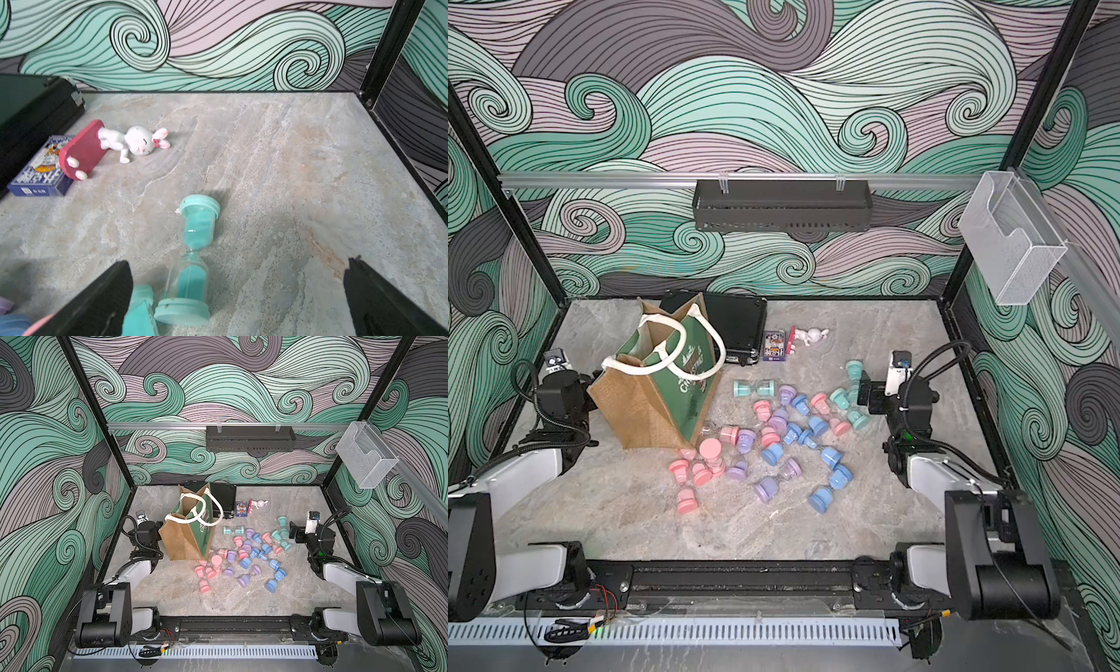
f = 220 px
Query: Project the fingertip-to-teal hourglass at (194, 259) vector onto the approach axis: how long is it, in inches? Leave out the unit.
Result: 3.1
Query: Looking at the image, is the teal hourglass at (194, 259) situated on the gripper's left or right?
Result: left
